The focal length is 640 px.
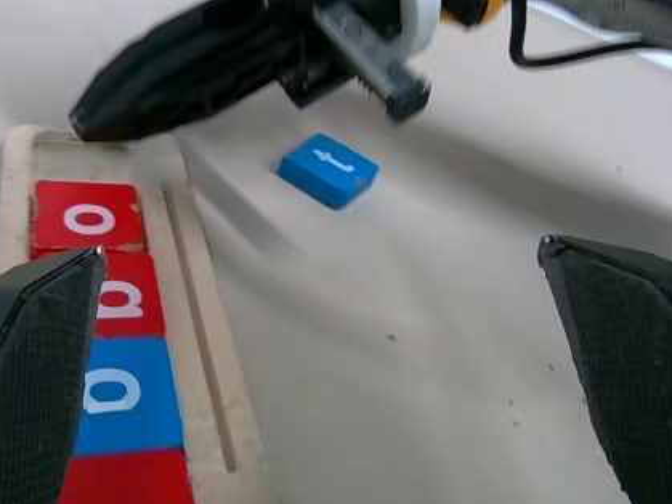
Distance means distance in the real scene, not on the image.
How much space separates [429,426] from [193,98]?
119 mm

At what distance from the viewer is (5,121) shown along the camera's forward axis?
0.216m

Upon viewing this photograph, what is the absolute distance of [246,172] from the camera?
0.241 meters

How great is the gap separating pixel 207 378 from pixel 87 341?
0.245 feet

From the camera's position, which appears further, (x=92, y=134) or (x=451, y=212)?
(x=451, y=212)

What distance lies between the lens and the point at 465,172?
0.298 m

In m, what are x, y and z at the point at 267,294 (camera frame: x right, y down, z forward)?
(-0.021, 0.013, 0.195)

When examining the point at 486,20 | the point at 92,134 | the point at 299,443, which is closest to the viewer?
the point at 299,443

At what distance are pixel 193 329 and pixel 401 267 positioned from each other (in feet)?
0.277

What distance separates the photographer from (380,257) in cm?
22.9

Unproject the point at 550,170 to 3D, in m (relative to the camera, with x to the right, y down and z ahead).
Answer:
(0.107, -0.041, 0.328)

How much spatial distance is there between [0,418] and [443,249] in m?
0.197

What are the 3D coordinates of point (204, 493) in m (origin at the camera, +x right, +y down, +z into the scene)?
(-0.030, 0.054, 0.141)

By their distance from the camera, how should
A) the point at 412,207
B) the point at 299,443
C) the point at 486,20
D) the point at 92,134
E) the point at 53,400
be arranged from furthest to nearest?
the point at 412,207 > the point at 486,20 > the point at 92,134 > the point at 299,443 > the point at 53,400

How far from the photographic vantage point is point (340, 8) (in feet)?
0.623

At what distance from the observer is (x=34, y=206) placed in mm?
190

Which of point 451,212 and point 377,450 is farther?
point 451,212

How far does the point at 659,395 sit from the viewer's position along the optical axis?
3.05 inches

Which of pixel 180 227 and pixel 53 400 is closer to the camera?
pixel 53 400

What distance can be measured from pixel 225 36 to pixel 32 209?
81 mm

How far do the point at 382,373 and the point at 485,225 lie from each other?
104 mm

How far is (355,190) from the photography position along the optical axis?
24.2cm

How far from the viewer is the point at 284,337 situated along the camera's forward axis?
185 millimetres
